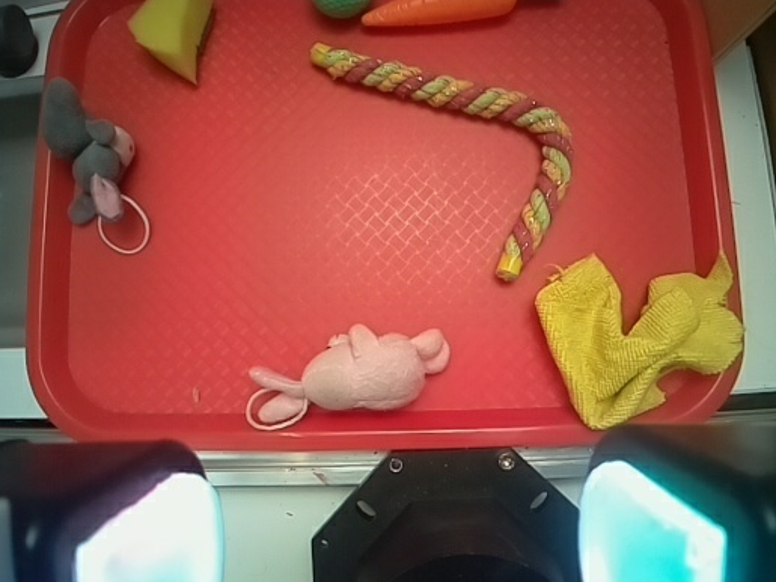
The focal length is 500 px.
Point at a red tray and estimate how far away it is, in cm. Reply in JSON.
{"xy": [315, 205], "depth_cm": 32.5}
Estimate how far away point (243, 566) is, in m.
0.304
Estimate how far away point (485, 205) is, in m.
0.321
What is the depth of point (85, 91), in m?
0.340
